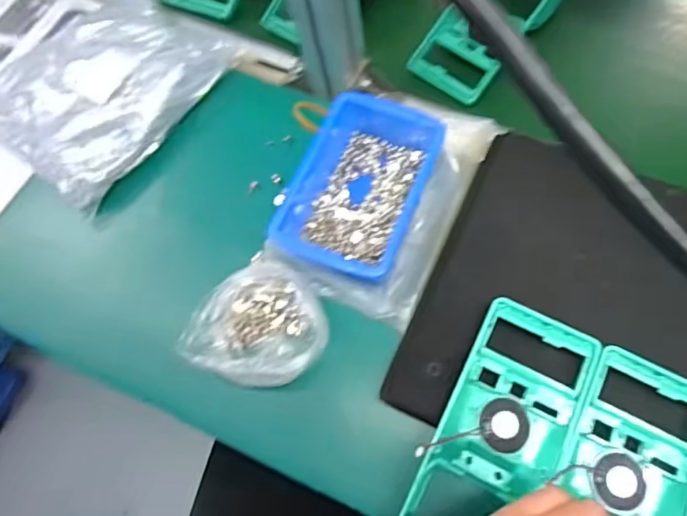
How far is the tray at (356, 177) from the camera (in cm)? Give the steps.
Edges: (395, 101), (319, 267)
Physical span ≈ 15.3 cm
Span in pixels = √((395 - 319)² + (267 - 101)²) = 183 px
Focal length ≈ 510 px
Distance = focal length · physical span / span in pixels = 510 · 15.3 / 183 = 42.6 cm
